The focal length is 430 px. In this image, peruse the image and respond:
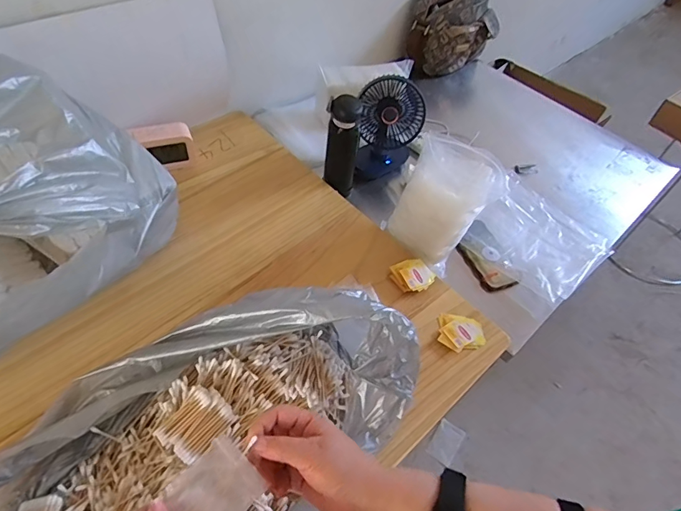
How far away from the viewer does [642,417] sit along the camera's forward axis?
4.032 feet

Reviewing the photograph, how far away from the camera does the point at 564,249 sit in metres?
0.923

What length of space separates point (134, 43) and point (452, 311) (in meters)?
0.748

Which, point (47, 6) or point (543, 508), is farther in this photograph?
point (47, 6)

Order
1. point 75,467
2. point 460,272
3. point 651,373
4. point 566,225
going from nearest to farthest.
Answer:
1. point 75,467
2. point 460,272
3. point 566,225
4. point 651,373

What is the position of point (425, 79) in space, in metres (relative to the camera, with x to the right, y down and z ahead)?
(0.257, -0.533, 1.319)

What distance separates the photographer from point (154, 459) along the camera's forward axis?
0.529 metres

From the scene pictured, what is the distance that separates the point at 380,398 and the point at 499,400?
2.652 ft

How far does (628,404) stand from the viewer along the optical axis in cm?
124.3

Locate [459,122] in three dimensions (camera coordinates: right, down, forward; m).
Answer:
(0.407, -0.454, 1.486)

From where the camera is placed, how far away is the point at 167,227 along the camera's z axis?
0.729 meters

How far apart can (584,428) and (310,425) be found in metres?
1.108

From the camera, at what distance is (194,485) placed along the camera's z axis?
19.16 inches

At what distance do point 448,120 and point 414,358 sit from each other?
44.46 inches

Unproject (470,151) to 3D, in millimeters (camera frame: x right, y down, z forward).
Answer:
(216, -173, 722)

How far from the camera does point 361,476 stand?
1.281ft

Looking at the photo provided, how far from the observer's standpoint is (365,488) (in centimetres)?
38.6

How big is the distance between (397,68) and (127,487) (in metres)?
1.014

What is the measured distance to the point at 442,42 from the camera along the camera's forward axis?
4.203ft

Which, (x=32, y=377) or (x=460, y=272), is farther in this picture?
(x=460, y=272)

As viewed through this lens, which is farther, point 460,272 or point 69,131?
point 460,272

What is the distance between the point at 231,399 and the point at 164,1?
2.286 feet

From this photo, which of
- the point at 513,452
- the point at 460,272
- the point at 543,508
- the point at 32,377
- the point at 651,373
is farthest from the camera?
the point at 651,373
